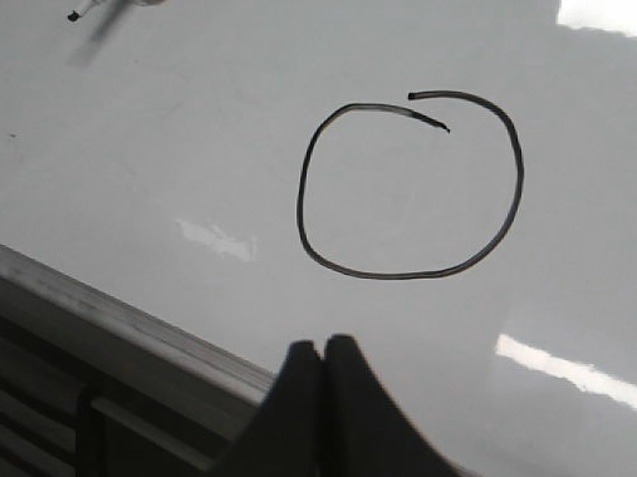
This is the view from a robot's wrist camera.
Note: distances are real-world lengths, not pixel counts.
The distance from point (363, 185) to point (43, 320) is 25 cm.
The camera sees point (548, 158) at a depth of 32 cm.
Between point (548, 158) and point (195, 280), the distance is 21 cm.
Measured in 3D, the distance from point (287, 138) to point (217, 288) is 10 cm.
Depth-wise, of point (298, 422) and point (287, 138), the nearer is point (298, 422).
The picture puts point (43, 320) at a depth of 44 cm.
Point (363, 185) sits 35 cm from the camera.
